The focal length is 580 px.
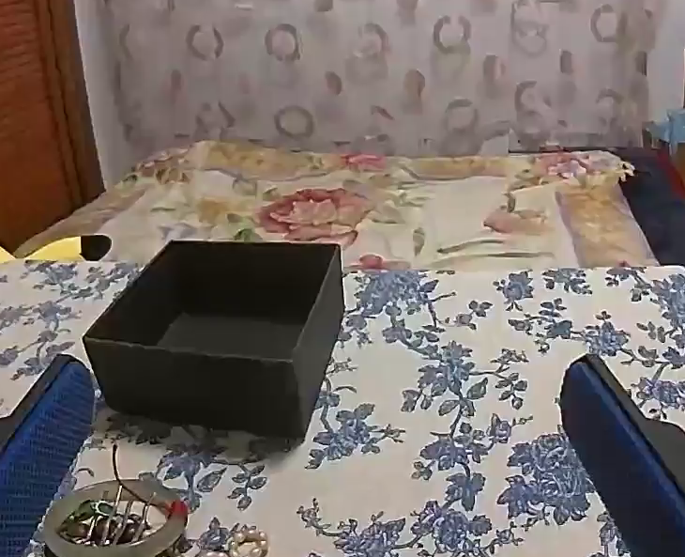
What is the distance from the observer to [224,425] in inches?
12.58

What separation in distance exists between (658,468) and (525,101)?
220.2 centimetres

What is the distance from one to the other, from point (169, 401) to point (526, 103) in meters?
2.056

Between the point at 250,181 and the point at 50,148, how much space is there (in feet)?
1.735

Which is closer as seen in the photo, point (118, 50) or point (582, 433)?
point (582, 433)

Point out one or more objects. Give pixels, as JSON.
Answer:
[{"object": "pale green bangle", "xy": [115, 523]}]

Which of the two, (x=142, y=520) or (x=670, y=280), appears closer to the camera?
(x=142, y=520)

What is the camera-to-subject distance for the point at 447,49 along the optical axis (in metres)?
2.016

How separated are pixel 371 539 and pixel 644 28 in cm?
219.9

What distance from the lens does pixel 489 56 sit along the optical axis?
200.5cm

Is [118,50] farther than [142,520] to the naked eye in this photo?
Yes

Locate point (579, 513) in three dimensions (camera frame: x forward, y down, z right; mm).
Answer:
(248, 116, 113)

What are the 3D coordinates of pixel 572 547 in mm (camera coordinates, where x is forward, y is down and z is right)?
(232, 127, 105)

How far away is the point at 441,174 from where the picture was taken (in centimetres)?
143.2

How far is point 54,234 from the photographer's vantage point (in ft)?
3.771

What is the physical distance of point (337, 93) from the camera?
2.147m

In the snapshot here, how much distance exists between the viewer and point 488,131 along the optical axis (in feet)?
7.027

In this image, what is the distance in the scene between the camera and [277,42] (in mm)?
2077
